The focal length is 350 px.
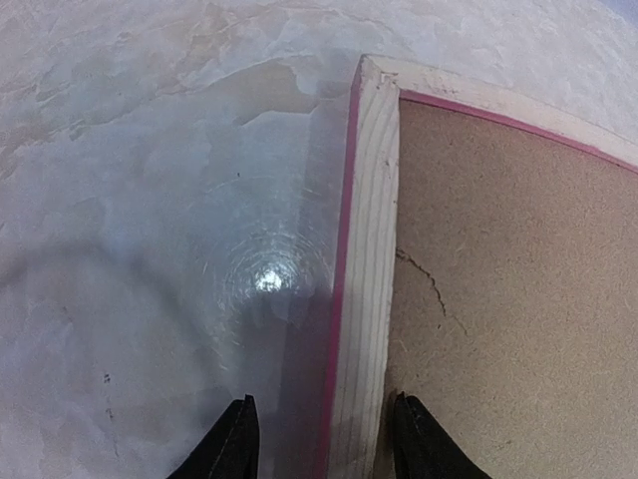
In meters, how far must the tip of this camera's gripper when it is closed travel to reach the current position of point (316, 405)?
0.012

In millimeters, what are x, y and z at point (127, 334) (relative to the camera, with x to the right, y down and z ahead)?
(-65, 32, 104)

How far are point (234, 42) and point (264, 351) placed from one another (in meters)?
0.124

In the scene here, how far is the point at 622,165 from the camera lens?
0.423 feet

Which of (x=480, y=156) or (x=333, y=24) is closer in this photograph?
(x=480, y=156)

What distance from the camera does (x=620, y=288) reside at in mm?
114

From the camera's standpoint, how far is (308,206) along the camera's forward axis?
0.120 m

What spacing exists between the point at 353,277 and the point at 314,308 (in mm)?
21

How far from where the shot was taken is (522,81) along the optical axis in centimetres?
14.6

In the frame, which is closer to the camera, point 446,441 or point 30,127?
point 446,441

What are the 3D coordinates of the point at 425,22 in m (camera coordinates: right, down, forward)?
(0.052, -0.108, 0.146)

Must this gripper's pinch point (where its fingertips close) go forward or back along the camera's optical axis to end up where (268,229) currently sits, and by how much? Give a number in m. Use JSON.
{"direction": "forward", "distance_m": 0.022}

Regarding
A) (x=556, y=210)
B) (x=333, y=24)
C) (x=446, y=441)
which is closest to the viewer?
(x=446, y=441)

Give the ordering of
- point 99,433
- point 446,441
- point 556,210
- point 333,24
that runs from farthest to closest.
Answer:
1. point 333,24
2. point 556,210
3. point 99,433
4. point 446,441

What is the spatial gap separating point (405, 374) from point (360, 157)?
0.068 meters

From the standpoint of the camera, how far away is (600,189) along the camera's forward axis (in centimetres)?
12.4

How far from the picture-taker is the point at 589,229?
118 mm

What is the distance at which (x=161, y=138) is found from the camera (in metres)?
0.120

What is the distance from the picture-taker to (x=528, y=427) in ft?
0.324

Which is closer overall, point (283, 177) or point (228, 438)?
point (228, 438)

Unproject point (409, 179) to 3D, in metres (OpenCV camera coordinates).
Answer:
(0.030, -0.020, 0.113)

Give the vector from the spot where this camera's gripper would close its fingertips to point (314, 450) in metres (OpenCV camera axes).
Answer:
(-0.003, 0.019, 0.008)

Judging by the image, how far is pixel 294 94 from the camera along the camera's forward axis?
0.129 meters

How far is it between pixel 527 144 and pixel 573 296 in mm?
64

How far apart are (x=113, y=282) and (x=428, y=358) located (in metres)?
0.107

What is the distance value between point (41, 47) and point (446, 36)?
0.209m

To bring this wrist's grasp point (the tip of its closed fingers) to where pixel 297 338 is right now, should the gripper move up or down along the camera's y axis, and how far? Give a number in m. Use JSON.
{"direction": "up", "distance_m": 0.019}
